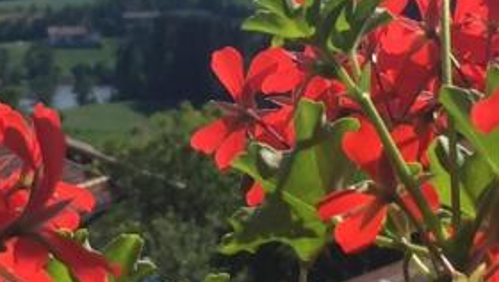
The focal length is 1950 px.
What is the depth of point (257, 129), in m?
0.754
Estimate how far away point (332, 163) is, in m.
0.644
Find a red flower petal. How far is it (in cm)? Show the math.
Position in the image: (50, 145)
Endpoints: (45, 106), (54, 190)
Size in the image = sqrt((54 - 45)^2 + (190 - 106)^2) = 84 px
Real size ≈ 2.4 cm
Depth = focal length * real size / size in the image = 1950 * 2.4 / 84 = 55.7 cm
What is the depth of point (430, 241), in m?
0.612
